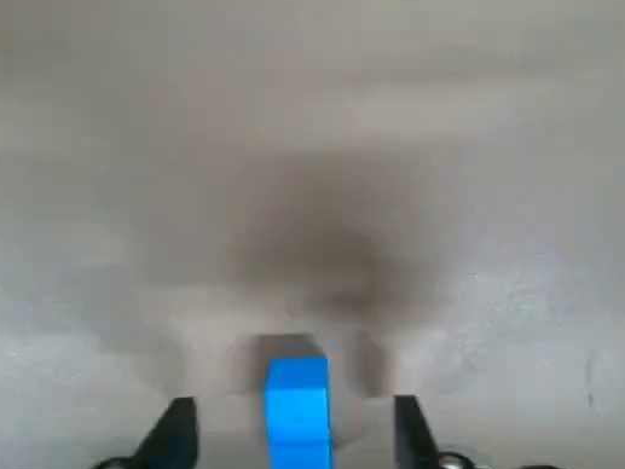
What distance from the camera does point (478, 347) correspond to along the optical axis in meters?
0.158

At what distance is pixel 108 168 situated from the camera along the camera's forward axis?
0.148 metres

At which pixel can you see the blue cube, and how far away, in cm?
(300,430), 13.7 cm

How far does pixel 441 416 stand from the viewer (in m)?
0.165

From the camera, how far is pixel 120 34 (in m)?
0.139

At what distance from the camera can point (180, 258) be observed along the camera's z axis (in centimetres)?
15.4

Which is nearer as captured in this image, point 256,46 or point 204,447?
point 256,46

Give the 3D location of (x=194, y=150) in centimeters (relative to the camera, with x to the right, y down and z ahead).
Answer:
(-3.7, -2.6, 14.6)

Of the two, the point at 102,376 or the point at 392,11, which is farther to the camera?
the point at 102,376

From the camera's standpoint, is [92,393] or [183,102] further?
[92,393]

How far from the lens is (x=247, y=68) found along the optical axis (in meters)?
0.140

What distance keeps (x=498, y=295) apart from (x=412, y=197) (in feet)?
0.146

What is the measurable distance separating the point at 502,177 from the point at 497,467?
10.7 cm

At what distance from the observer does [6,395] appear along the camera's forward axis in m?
0.167

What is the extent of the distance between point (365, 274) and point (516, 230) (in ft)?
0.167

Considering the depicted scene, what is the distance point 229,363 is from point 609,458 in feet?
0.472

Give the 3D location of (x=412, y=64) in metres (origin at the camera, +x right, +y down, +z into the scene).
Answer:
(0.030, -0.050, 0.139)

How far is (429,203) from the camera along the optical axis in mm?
148
